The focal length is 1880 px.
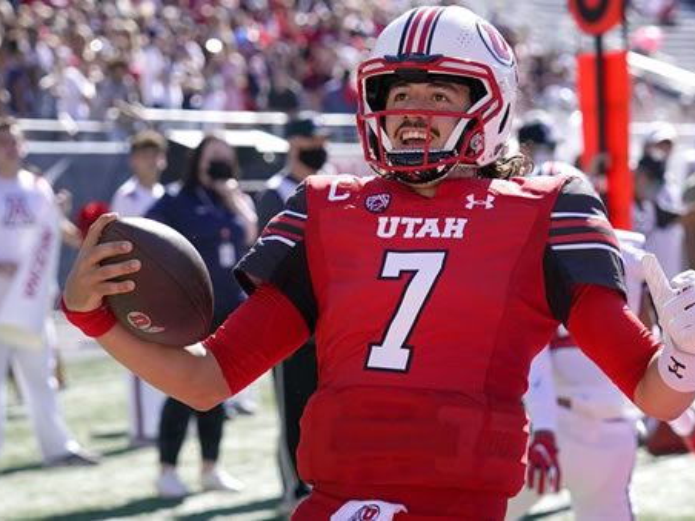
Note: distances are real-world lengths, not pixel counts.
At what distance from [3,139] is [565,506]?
3.70m

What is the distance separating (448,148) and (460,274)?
0.95 ft

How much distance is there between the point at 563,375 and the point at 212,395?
2998 millimetres

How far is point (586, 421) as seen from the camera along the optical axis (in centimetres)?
644

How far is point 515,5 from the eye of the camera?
29.7 metres

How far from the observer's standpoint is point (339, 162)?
17676 mm

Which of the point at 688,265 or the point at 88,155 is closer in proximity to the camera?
the point at 688,265

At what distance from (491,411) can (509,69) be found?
77 centimetres

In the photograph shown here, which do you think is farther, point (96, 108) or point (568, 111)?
point (568, 111)

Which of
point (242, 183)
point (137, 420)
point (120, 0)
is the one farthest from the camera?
point (120, 0)

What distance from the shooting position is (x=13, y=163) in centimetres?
1059

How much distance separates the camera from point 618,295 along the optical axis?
3.75 m

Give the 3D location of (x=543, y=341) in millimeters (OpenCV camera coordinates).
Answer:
(406, 169, 3880)

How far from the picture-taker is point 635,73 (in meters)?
25.8

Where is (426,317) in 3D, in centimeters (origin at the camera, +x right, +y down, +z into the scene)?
(16, 11, 373)

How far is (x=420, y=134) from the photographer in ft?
12.7

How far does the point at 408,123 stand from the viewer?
12.8 ft

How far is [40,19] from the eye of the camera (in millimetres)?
18304

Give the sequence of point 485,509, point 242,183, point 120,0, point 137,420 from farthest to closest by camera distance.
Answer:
point 120,0 → point 242,183 → point 137,420 → point 485,509

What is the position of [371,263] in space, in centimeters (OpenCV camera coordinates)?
(5, 1, 382)

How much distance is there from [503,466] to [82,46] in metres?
14.6

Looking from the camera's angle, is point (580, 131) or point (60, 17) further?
point (60, 17)

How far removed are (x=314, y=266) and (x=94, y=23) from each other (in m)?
15.7
